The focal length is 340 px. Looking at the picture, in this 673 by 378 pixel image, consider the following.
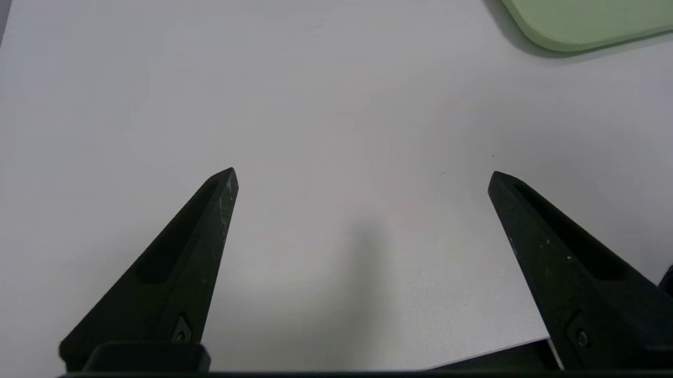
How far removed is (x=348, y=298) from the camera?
190mm

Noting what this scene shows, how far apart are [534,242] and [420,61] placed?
198mm

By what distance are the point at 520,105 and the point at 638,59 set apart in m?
0.10

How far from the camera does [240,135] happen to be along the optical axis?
0.24 meters

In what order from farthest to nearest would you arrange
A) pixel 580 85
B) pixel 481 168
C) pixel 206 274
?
pixel 580 85 → pixel 481 168 → pixel 206 274

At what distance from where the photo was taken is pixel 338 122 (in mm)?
238

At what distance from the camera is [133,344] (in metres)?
0.06

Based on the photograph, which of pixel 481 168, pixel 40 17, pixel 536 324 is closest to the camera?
pixel 536 324

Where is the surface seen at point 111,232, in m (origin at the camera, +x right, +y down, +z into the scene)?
(-0.145, 0.027, 0.216)

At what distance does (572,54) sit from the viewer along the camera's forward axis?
0.25m

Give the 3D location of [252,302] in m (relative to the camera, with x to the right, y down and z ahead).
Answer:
(-0.048, 0.064, 0.193)

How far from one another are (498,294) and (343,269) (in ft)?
0.28

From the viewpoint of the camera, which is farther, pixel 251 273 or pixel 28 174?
pixel 28 174

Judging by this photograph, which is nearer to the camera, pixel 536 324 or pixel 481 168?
pixel 536 324

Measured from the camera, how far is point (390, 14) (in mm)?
278

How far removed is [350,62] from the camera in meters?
0.26

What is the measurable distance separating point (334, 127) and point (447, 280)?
12.4 cm

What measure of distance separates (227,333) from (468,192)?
0.17 metres

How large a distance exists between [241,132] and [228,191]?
14.0 centimetres

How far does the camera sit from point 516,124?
0.23m

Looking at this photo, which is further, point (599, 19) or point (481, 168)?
point (599, 19)

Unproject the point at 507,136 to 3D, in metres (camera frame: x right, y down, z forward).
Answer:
(0.114, -0.037, 0.225)

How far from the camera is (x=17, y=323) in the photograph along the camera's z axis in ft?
0.65
